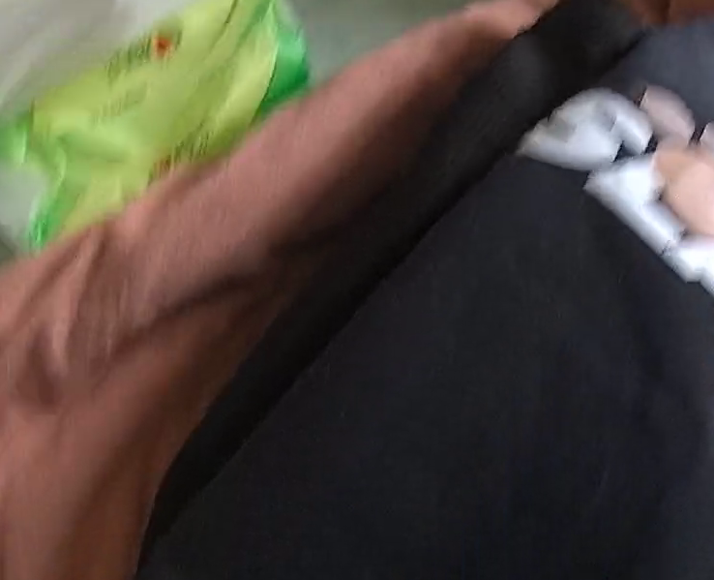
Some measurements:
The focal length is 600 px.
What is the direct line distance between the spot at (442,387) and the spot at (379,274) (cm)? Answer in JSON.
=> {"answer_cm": 2.9}
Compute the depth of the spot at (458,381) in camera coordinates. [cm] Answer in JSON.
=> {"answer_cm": 11.0}
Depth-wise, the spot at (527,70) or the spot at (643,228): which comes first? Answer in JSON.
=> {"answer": "spot at (643,228)"}
